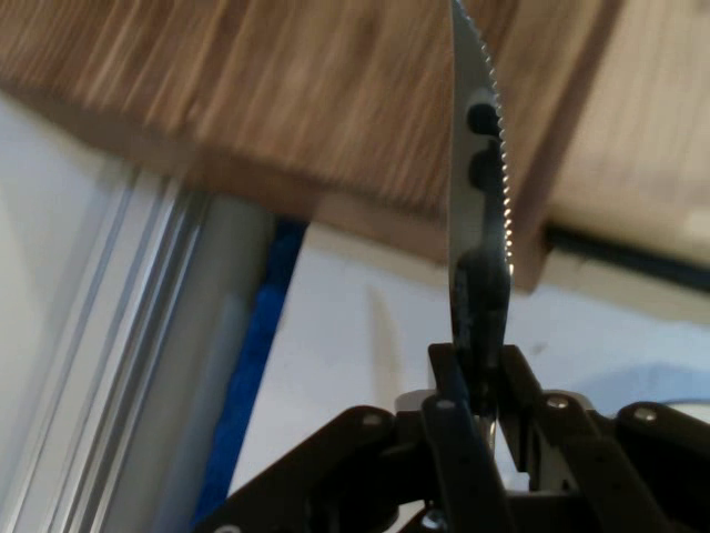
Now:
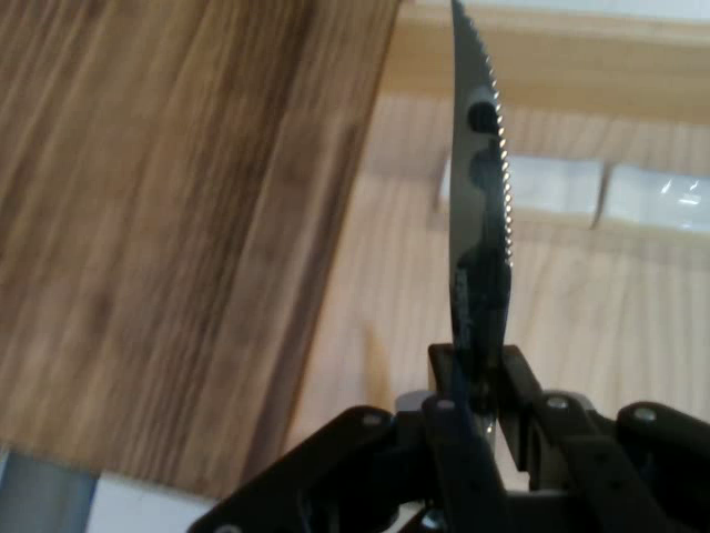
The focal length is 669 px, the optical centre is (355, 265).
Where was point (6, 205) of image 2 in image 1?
out of view
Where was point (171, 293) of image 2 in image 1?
[444, 19]
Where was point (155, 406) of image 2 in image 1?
[423, 131]
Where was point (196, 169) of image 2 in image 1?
out of view
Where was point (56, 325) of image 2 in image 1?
[317, 47]
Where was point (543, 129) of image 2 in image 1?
out of view
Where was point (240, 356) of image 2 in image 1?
[521, 85]
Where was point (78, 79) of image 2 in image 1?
out of view
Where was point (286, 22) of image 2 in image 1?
out of view
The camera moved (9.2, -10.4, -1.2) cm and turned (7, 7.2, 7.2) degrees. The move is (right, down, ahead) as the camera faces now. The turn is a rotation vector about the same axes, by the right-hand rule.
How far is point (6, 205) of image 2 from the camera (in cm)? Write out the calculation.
Match in image 1: out of view, so can't triangulate
Depth: about 42.3 cm
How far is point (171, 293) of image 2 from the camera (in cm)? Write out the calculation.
Match in image 1: (444, 19)
Lens distortion: small
With the camera's turn undone = (444, 19) rotated by (-7, -7.2, -7.2) degrees = (333, 106)
Parallax in y = 106 - 293 = -187 px
Pixels from centre = 106 - 265 = -159 px
Depth = (focal length * move down - pixels from centre * move ahead) / parallax = (669 * (-10.4) - (-159) * (-1.2)) / (-187) = (-6957.6 - 190.8) / (-187) = -7148.4 / (-187) = 38.2 cm
